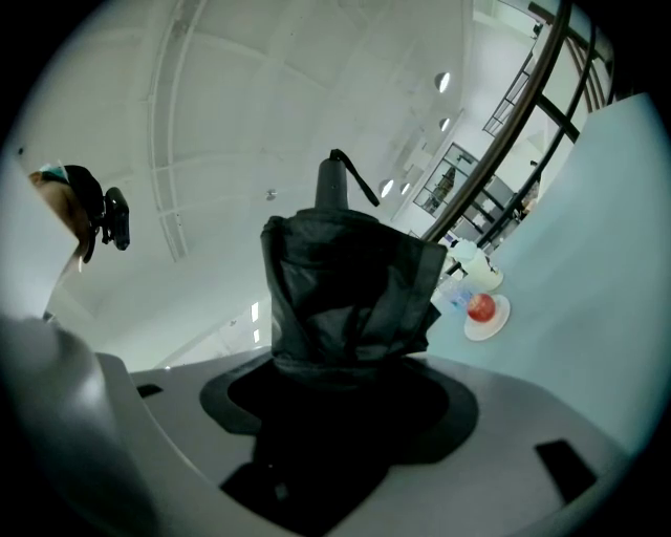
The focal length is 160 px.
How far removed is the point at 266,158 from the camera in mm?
2180

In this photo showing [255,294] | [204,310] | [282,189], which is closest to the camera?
[204,310]

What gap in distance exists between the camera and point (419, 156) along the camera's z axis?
4491 millimetres

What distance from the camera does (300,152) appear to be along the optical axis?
2.540 meters

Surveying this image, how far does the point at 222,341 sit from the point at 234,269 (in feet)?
10.798

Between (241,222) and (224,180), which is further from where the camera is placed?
(241,222)

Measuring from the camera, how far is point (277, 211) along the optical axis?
3.116 metres

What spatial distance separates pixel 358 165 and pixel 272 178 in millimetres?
2465

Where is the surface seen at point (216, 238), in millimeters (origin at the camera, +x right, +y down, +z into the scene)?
(-2089, -519, 2325)

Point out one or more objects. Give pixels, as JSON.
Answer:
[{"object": "umbrella", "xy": [345, 282]}]

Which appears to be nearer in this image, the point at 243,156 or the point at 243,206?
the point at 243,156

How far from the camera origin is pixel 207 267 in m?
2.079

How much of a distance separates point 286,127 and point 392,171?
4.428m

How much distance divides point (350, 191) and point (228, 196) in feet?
10.542

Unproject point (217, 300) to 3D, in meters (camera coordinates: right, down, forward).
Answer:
(-1.783, 0.476, 2.006)

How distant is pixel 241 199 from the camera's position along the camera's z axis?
2.340 meters

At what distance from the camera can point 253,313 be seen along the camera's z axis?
401.7 cm

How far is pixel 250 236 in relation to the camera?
8.944 ft
